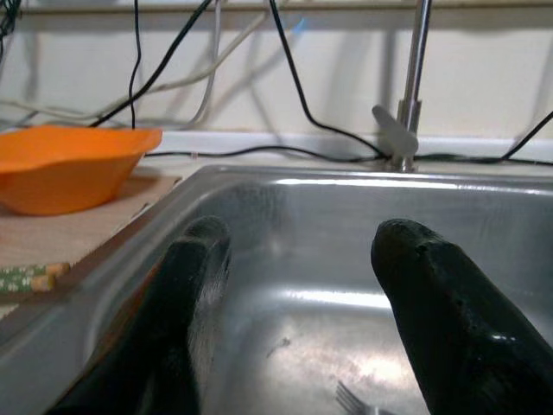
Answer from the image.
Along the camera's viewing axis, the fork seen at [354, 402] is 34 centimetres out.
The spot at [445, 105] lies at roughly 48 centimetres from the camera.
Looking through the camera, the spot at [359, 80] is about 48 centimetres away.
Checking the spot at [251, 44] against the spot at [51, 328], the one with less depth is the spot at [51, 328].
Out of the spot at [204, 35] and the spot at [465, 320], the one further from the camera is the spot at [204, 35].
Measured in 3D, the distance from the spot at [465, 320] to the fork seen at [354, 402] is 33 centimetres.
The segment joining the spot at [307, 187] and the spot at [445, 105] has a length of 24 centimetres.
